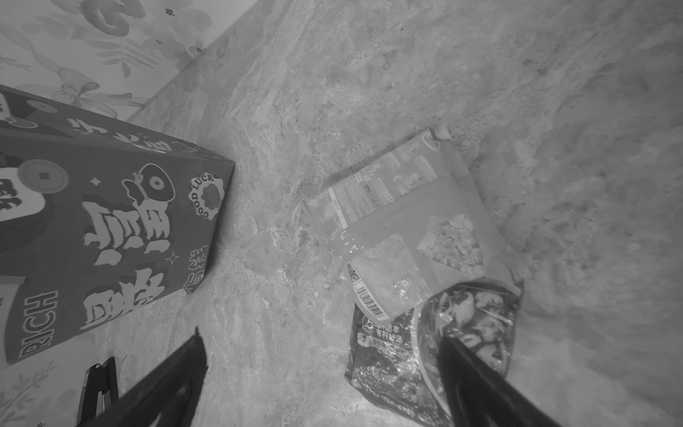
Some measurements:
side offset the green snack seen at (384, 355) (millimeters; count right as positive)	54
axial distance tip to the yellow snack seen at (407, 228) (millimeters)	81
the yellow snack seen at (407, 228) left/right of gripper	right
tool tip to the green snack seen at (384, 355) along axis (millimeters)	68
